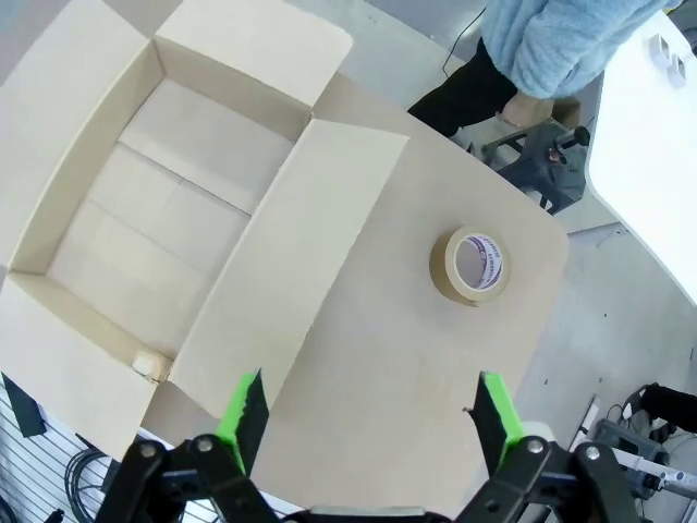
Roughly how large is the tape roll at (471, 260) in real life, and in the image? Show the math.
Real span: about 10.7 cm
Opposite edges: (460, 302), (479, 229)
Span in the image = sqrt((479 - 460)^2 + (302 - 229)^2) = 75 px
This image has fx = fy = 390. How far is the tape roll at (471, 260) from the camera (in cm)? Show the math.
Distance from the camera = focal length * real span / span in the image = 390 * 10.7 / 75 = 55.6 cm
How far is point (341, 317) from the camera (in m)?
0.526
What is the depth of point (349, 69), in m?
1.526
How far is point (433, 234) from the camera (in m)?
0.566
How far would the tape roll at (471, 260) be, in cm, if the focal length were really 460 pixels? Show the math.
Distance from the camera = focal length * real span / span in the image = 460 * 10.7 / 75 = 65.6 cm
